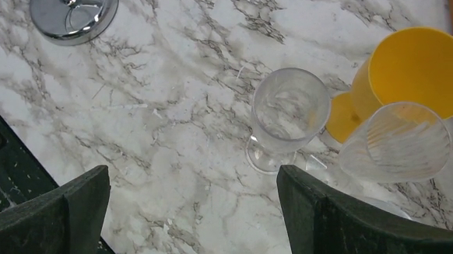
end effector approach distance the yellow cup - 13.9 cm.
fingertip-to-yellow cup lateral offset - Right 19.5 cm.
